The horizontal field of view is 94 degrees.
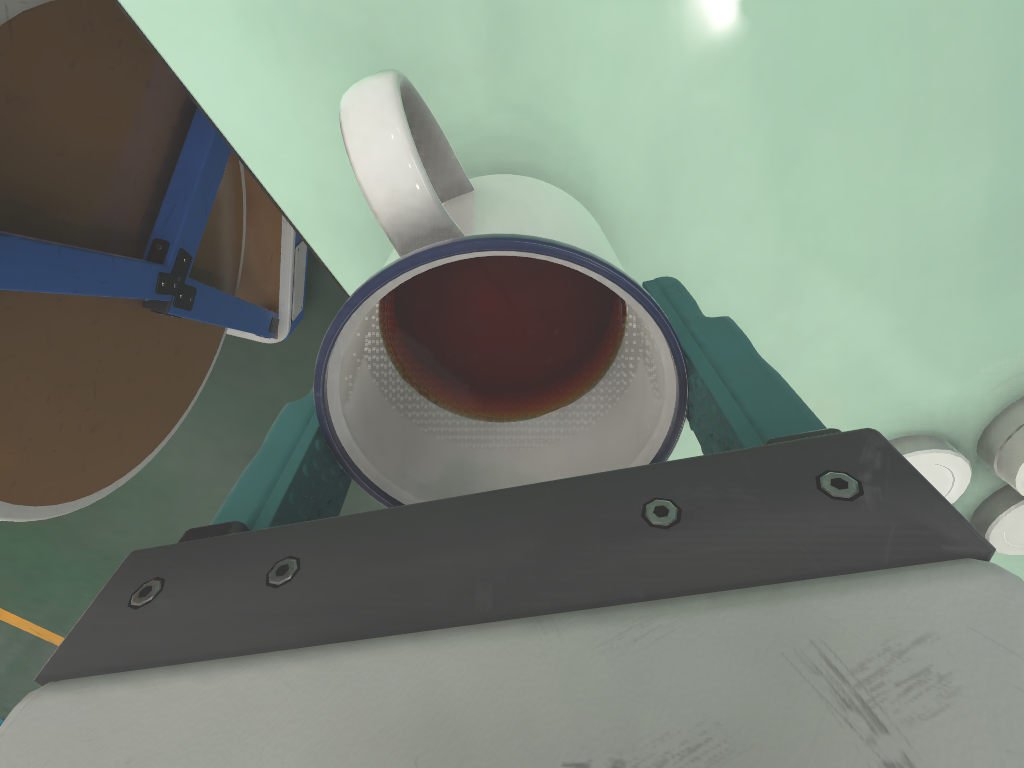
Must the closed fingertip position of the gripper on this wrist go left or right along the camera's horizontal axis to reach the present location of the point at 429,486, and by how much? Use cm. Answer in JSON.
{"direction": "left", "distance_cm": 2.2}

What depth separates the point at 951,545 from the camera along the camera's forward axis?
48mm

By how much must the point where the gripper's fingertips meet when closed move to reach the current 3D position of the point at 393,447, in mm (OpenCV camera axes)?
(-32, 33, -12)

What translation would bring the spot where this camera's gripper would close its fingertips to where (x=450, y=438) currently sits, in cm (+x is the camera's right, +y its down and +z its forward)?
(-1.9, 3.3, 1.0)

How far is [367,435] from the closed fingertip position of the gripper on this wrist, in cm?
5.2

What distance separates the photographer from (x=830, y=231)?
21.1 cm

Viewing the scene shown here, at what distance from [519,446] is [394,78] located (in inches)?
4.39

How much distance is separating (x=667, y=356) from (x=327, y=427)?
81mm

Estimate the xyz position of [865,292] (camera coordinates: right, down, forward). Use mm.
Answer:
(170, -44, 229)

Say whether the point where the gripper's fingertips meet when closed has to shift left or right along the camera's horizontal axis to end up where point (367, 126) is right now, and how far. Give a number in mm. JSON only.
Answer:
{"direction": "left", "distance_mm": 25}

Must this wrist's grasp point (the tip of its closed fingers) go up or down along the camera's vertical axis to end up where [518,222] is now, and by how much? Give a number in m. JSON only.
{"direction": "up", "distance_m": 0.023}

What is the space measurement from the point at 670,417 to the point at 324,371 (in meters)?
0.082

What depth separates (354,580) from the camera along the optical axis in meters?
0.060

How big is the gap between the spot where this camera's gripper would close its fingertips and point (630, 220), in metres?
0.096

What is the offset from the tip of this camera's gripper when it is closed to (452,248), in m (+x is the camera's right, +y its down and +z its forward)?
(-0.009, -0.011, -0.062)

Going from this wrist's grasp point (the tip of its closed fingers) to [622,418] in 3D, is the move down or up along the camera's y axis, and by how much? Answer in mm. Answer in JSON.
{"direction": "down", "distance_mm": 25}

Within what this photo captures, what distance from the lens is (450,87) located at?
0.178 m

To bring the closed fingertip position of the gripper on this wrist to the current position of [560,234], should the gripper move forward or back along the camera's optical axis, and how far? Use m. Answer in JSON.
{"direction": "back", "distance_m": 0.043}

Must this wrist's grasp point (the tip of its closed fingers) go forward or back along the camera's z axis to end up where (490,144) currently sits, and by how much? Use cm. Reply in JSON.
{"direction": "forward", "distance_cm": 3.7}

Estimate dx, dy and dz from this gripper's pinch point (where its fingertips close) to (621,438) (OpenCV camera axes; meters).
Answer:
(0.034, 0.030, -0.014)
